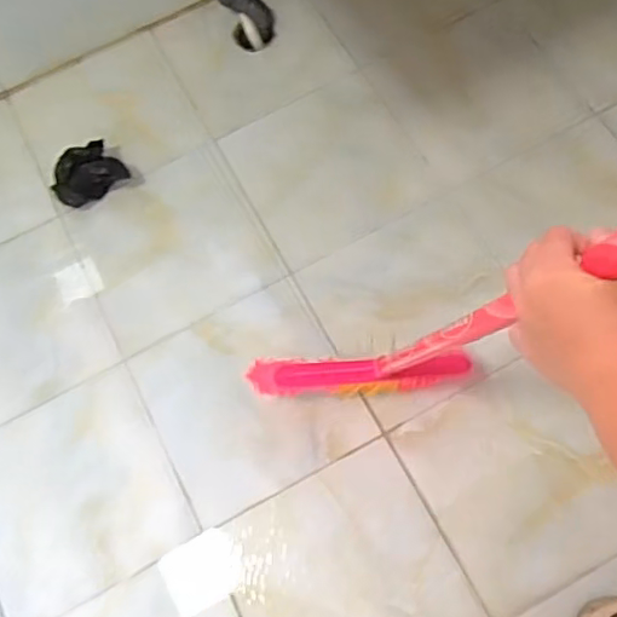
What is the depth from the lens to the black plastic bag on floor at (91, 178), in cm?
116.9
